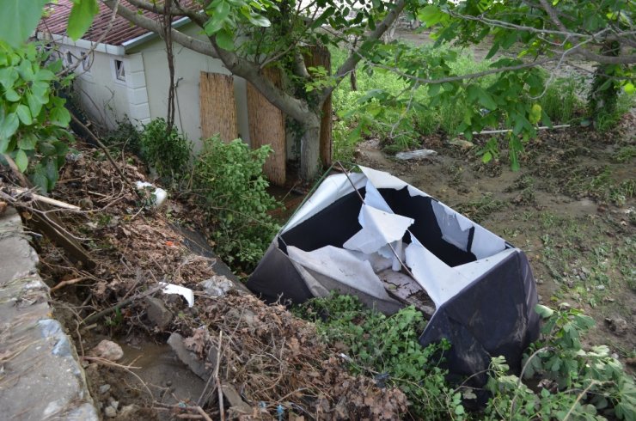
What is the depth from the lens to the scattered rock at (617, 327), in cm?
439.5
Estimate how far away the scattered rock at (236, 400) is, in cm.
192.3
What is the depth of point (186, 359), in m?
2.107
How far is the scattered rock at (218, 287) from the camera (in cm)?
284.2
